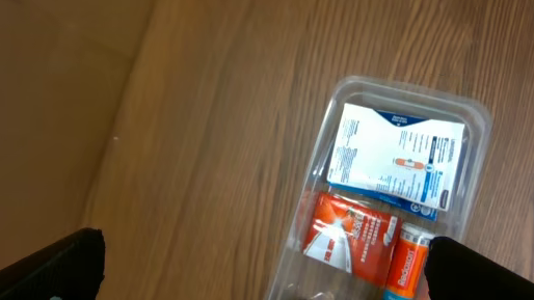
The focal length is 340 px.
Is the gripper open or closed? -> The gripper is open, with its two black fingers spread wide apart.
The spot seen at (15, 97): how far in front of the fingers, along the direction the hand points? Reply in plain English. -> The remaining forward travel before the fingers are even with the spot seen at (15, 97) is 11.3 in.
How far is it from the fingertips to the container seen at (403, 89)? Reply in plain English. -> Measured from the fingertips, the container seen at (403, 89) is 13.6 in away.
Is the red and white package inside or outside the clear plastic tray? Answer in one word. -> Inside
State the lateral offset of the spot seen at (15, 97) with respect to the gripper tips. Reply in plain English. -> The arm's lateral step to align the jaws with the spot seen at (15, 97) is 11.2 in to the left.
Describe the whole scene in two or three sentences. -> A clear plastic tray sits on a brown wood-grain surface, holding a few small packages: a white and blue printed one, a red and white one, and an orange tube-shaped item. Two black gripper fingers reach in from the lower left and lower right. The rest of the surface in view is mostly bare.
